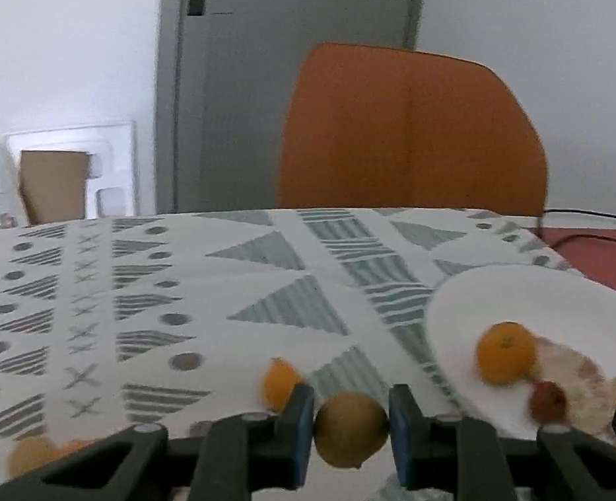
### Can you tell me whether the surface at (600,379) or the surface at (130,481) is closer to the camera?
surface at (130,481)

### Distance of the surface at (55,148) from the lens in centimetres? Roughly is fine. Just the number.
146

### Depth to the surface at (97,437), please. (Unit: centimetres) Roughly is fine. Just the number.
23

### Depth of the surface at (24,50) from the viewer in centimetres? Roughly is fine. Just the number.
130

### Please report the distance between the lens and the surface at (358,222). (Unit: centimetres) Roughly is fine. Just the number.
48

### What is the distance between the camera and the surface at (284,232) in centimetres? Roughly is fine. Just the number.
45

